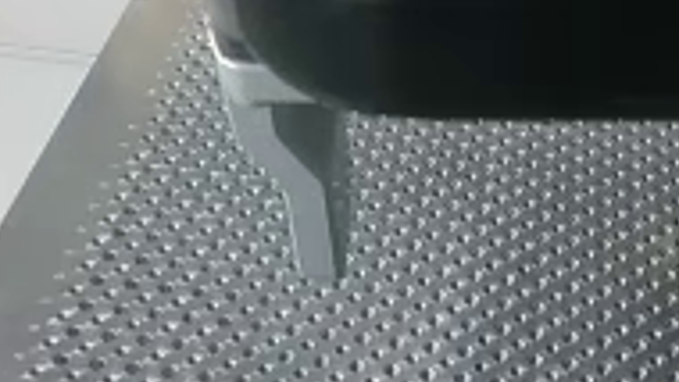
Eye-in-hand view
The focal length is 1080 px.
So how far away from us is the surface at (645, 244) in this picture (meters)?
About 0.678m
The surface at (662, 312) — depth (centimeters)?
About 63.6cm
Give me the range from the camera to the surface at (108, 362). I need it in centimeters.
About 61.3cm
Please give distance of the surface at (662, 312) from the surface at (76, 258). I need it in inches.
About 13.9in
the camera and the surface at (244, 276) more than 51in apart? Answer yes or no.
No
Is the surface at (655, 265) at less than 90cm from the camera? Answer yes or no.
Yes
